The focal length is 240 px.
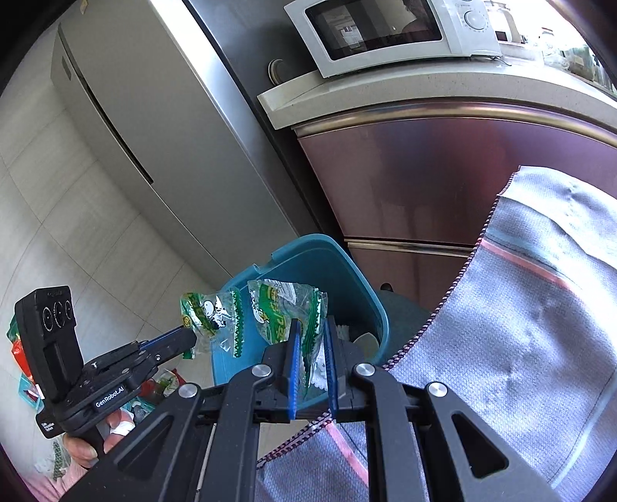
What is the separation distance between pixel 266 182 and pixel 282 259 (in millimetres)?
234

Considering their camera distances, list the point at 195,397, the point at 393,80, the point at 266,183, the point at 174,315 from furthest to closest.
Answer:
the point at 174,315, the point at 266,183, the point at 393,80, the point at 195,397

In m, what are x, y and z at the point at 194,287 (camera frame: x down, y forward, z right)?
(0.113, 1.222, -0.645)

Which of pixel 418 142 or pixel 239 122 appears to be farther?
pixel 239 122

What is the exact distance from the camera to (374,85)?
293mm

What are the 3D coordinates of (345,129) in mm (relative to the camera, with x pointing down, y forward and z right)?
(-260, 388, 68)

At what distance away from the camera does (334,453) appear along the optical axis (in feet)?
0.304

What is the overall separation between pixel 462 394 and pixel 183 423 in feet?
0.397

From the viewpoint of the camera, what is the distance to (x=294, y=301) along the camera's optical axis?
5.64 inches

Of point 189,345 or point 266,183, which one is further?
point 266,183

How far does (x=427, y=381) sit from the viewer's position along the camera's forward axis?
0.102 m

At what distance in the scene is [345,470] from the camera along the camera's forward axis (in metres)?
0.084

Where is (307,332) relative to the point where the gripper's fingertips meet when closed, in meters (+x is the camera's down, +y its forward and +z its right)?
(0.000, 0.003, -0.002)

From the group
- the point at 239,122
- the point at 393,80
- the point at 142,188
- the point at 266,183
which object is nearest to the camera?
the point at 393,80

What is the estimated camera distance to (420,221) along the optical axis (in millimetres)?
484

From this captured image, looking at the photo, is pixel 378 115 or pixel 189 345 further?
pixel 378 115

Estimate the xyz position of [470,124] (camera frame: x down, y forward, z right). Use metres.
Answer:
(-0.228, 0.259, 0.256)

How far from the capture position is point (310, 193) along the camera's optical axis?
599 millimetres

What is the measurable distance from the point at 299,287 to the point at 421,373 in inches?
3.41

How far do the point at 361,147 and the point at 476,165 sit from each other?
222 millimetres

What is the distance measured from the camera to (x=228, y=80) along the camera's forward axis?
350mm

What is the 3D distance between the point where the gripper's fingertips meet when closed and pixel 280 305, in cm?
2.9

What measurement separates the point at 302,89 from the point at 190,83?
0.286 m

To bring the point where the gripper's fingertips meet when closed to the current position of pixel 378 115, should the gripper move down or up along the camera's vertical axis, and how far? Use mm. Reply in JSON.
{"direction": "up", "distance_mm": 299}

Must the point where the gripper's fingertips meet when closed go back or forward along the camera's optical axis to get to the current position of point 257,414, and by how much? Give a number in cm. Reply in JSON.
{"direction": "back", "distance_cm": 6.6}

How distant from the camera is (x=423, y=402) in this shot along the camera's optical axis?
0.211 ft

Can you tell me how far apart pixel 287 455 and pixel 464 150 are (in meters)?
0.457
